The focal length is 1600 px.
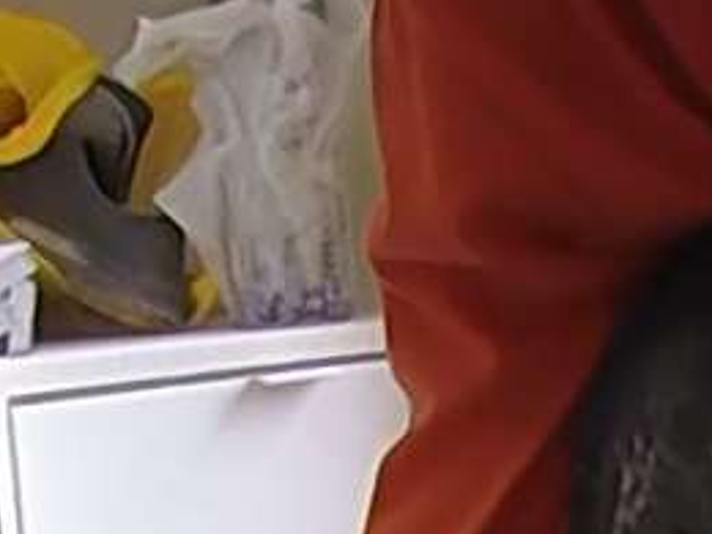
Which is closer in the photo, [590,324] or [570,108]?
[570,108]

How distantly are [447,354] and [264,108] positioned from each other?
716 millimetres

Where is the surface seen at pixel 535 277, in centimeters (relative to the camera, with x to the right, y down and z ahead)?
(3.1, 0.2, 27.8)

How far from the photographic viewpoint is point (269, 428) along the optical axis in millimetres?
933

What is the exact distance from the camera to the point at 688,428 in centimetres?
24.5

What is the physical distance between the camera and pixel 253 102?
1.005 metres

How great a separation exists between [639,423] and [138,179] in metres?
0.912

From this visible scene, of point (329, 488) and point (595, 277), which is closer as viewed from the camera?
point (595, 277)

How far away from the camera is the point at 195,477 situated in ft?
2.989

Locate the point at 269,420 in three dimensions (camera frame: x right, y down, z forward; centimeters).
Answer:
(-5.1, 9.0, 93.4)

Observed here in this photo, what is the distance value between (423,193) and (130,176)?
886mm

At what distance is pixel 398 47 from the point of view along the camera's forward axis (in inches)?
11.15

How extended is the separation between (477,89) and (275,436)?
2.258ft

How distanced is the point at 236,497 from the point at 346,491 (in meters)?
0.070

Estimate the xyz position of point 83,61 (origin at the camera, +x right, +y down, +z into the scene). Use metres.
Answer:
(-0.175, -0.132, 1.035)

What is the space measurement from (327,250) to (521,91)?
0.766m

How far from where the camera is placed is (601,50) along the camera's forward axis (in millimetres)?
253

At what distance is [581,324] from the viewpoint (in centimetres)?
28.6

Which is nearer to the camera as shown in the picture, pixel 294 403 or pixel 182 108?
pixel 294 403

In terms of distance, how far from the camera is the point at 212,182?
1017 millimetres

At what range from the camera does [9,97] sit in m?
1.087

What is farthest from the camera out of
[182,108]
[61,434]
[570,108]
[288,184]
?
[182,108]

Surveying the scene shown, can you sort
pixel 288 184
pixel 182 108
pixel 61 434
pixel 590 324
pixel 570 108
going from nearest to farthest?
1. pixel 570 108
2. pixel 590 324
3. pixel 61 434
4. pixel 288 184
5. pixel 182 108
